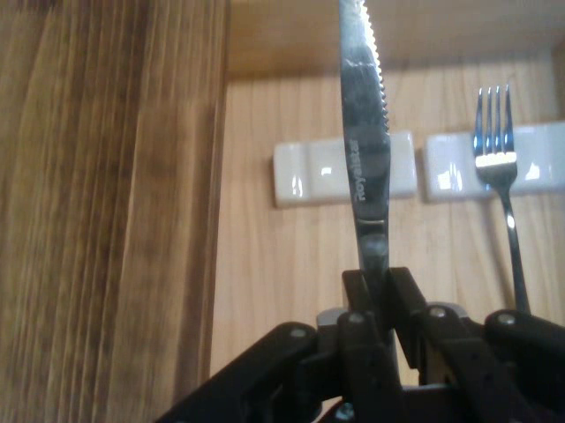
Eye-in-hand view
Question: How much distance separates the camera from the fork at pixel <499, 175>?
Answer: 36.6 centimetres

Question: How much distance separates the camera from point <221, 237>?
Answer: 40.2 centimetres

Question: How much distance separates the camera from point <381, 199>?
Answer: 17.4 centimetres

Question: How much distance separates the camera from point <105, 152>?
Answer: 31.5 centimetres

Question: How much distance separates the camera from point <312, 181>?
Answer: 38.7 centimetres

